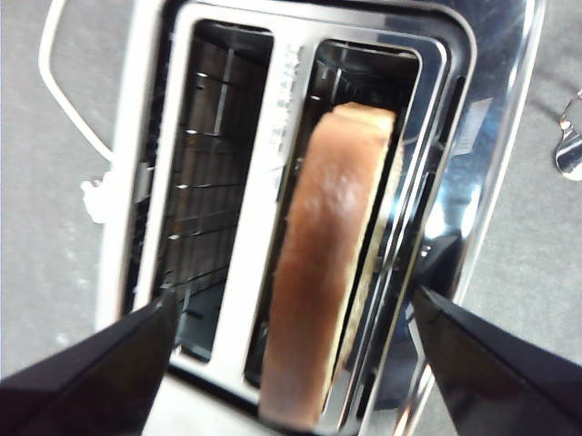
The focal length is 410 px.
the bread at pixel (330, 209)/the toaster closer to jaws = the bread
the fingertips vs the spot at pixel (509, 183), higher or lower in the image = lower
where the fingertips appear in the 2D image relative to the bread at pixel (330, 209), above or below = below
